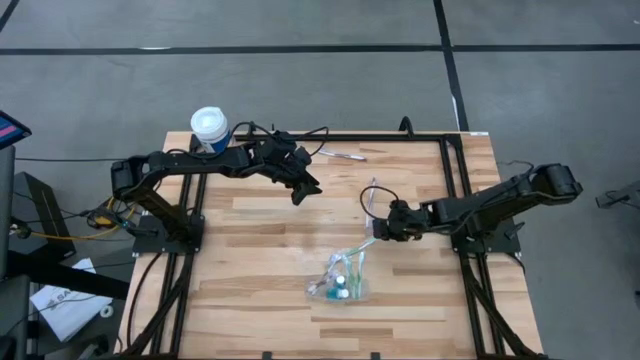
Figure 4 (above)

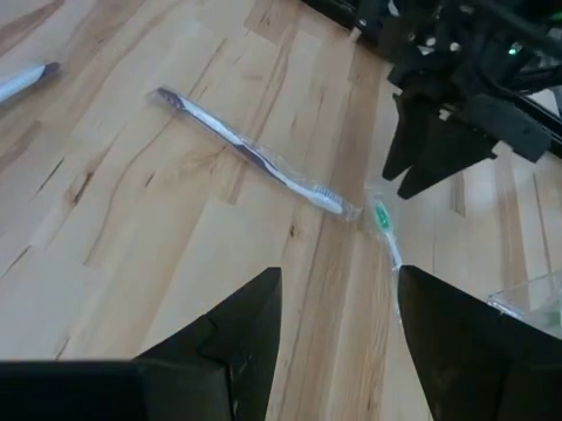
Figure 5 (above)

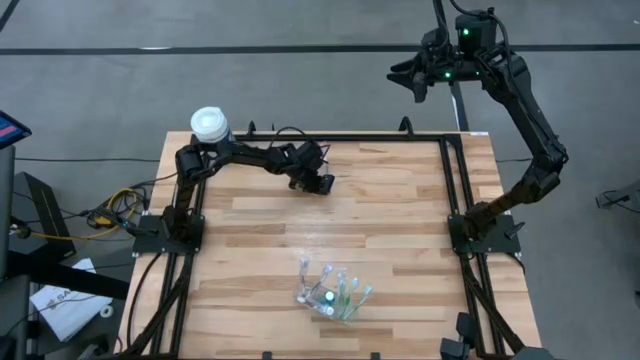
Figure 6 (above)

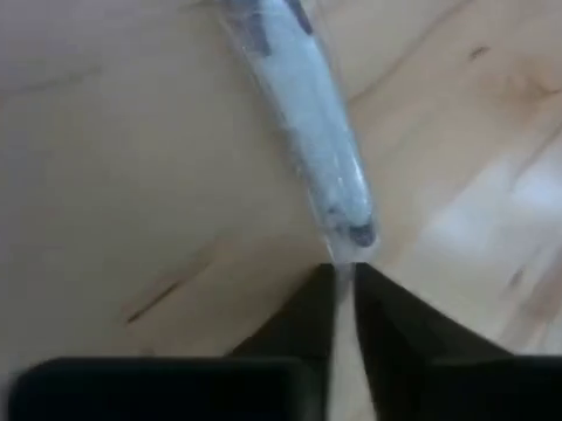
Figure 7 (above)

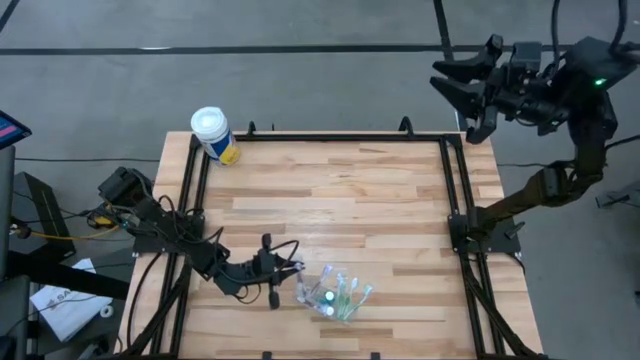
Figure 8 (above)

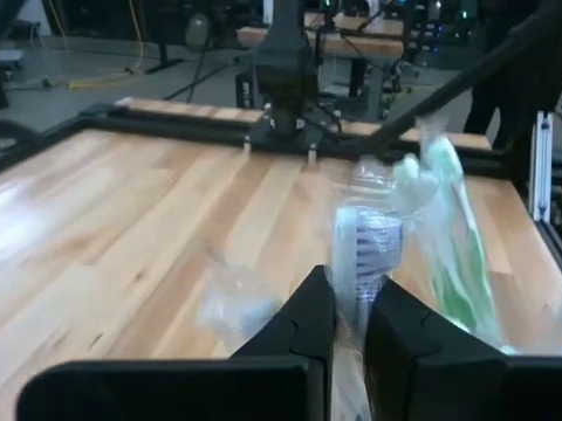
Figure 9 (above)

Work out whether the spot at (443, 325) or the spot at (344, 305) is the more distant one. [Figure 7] spot at (344, 305)
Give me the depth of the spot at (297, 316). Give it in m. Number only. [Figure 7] 0.073
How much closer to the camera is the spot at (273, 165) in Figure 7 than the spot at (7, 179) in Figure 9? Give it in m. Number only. 0.460
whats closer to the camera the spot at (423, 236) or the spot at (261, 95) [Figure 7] spot at (261, 95)
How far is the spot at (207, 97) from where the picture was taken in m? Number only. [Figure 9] 3.594
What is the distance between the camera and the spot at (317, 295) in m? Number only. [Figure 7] 0.083
